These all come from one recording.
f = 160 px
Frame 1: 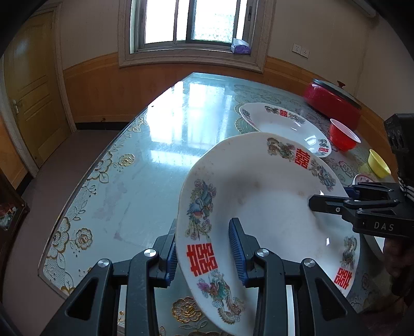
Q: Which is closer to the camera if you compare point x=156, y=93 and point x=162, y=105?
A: Point x=162, y=105 is nearer the lens.
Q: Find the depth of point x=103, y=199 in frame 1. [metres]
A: Its depth is about 0.168 m.
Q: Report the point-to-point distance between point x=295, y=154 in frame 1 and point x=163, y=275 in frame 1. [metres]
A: approx 0.180 m
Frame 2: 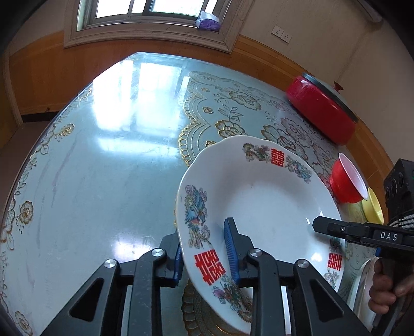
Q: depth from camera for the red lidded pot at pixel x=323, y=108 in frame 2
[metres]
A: It's roughly 0.371 m from the lens.
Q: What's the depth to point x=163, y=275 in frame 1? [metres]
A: It's about 0.068 m away.
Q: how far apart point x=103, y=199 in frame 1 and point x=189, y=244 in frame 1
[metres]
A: It comes to 0.142 m.
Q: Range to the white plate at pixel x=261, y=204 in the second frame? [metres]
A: The white plate at pixel x=261, y=204 in the second frame sits about 0.163 m away.
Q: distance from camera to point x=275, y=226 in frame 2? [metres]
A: Point x=275, y=226 in frame 2 sits about 0.152 m away.
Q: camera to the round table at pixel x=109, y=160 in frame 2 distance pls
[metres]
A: 0.150 m or so.
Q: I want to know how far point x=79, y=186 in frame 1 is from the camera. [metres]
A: Around 0.175 m.
